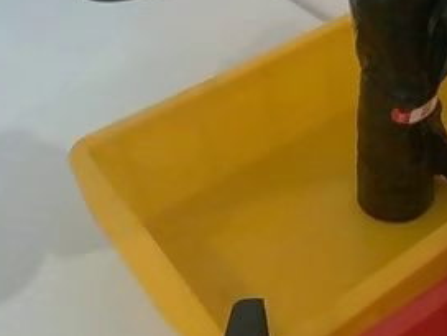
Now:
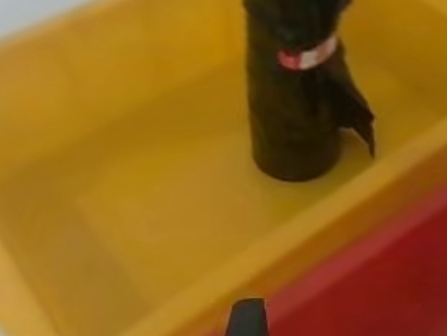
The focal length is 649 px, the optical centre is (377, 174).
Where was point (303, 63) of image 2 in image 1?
[411, 118]
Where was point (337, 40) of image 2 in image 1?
[437, 100]
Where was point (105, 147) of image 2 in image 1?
[230, 196]
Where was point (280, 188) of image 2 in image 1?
[383, 228]
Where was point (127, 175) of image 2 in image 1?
[250, 219]
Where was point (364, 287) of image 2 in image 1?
out of view
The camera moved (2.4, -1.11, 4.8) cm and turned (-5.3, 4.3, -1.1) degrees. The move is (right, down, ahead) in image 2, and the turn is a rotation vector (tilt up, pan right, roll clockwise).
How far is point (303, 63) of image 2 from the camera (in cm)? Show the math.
Match in image 1: (411, 118)
Lens distortion: small
With the camera's turn undone = (411, 118) rotated by (5.3, -4.3, 1.1) degrees = (364, 57)
Parallax in x = 364 - 303 = 61 px
Pixels from centre = 364 - 377 = -13 px
Depth = (focal length × move right - pixels from centre × move ahead) / parallax = (649 × 2.4 - (-13) × 4.8) / 61 = (1557.6 - (-62.4)) / 61 = 1620 / 61 = 26.6 cm
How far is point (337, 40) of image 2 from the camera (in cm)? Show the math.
Match in image 1: (437, 100)
Lens distortion: small
With the camera's turn undone = (437, 100) rotated by (5.3, -4.3, 1.1) degrees = (391, 40)
Parallax in x = 391 - 337 = 54 px
Pixels from centre = 391 - 377 = 14 px
Depth = (focal length × move right - pixels from centre × move ahead) / parallax = (649 × 2.4 - 14 × 4.8) / 54 = (1557.6 - 67.2) / 54 = 1490.4 / 54 = 27.6 cm
